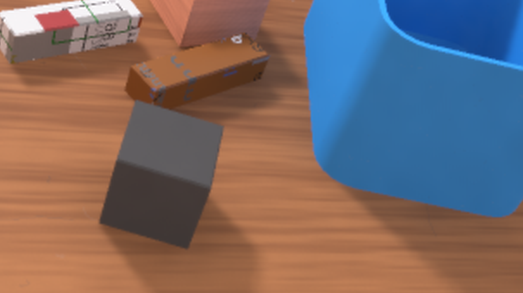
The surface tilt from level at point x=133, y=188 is 90°.
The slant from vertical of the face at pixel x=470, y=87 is 0°.
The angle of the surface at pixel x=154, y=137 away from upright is 90°.
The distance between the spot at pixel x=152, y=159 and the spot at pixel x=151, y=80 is 70 mm.
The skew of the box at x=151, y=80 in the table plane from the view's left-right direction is 41°.
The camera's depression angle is 40°.
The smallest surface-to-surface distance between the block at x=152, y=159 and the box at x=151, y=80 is 31 mm.
